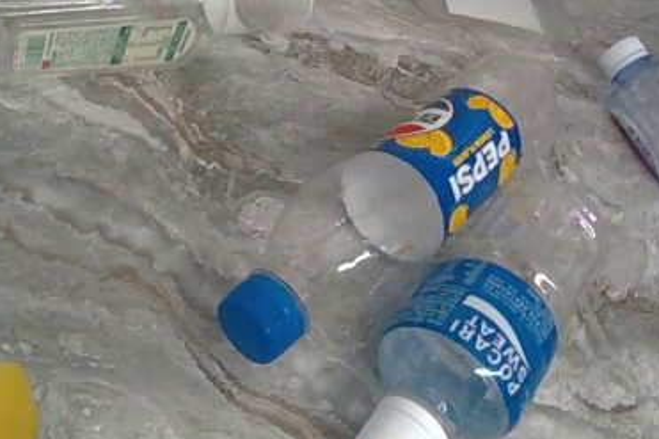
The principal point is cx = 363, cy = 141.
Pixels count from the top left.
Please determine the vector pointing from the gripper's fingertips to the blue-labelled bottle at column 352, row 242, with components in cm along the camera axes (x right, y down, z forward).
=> (-0.6, 0.5, 18.5)
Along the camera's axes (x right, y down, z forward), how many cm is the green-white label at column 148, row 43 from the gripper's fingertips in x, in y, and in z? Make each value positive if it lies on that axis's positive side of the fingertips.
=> (-9.8, -7.9, 22.1)
